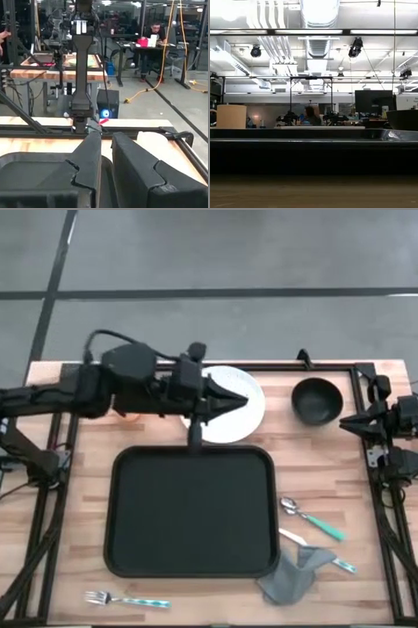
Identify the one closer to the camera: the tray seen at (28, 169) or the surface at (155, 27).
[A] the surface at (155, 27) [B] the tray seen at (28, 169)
B
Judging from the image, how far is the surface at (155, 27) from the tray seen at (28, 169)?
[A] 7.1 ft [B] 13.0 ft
B
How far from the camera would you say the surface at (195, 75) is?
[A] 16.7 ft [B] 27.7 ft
A
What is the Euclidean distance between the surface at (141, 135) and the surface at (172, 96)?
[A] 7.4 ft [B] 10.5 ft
B
